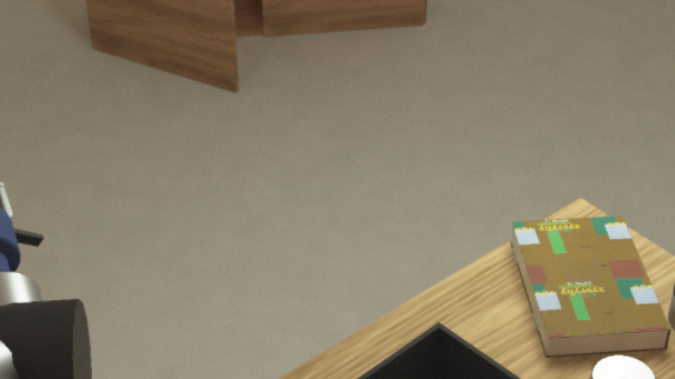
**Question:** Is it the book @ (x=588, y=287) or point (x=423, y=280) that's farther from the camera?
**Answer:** Point (x=423, y=280).

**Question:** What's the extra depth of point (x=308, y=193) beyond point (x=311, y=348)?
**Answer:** 0.38 m.

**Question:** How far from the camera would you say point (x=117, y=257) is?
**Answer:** 2.57 m.

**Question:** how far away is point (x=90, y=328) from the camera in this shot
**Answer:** 2.40 m.

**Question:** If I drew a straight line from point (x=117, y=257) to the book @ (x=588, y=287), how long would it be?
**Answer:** 1.36 m.

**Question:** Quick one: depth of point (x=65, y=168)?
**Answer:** 2.81 m.

